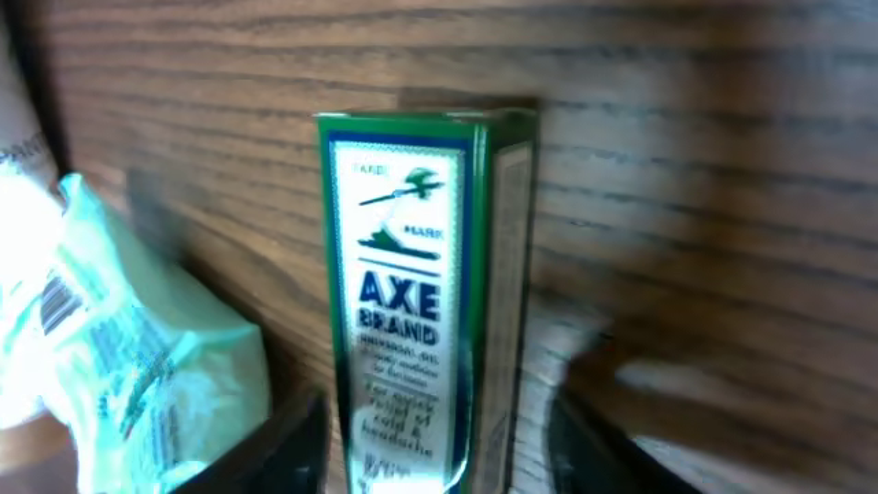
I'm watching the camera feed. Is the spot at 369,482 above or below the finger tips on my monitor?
below
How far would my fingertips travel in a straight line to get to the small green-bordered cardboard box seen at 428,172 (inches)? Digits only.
2.1
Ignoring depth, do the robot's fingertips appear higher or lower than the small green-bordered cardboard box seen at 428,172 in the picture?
lower
